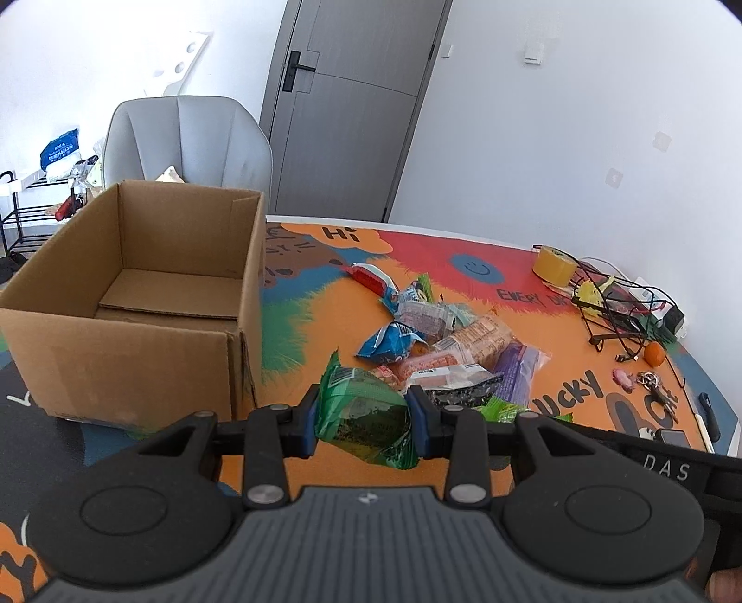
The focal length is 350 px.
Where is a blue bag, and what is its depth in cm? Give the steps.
Pixel: (390, 341)
Endpoints: (367, 360), (415, 329)
Apparent size = √((415 − 367)² + (360 − 329)²) = 57 px
Real size ≈ 4.8 cm
Depth = focal length × real size / apparent size = 350 × 4.8 / 57 = 29.5 cm
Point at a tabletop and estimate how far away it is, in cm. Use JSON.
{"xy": [464, 260], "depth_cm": 53.5}
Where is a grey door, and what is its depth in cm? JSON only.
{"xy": [348, 107], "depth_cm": 162.1}
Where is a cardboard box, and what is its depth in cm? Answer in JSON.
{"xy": [130, 297], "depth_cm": 26.3}
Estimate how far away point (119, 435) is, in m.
0.172
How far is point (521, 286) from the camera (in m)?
0.517
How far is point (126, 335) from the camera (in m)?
0.126
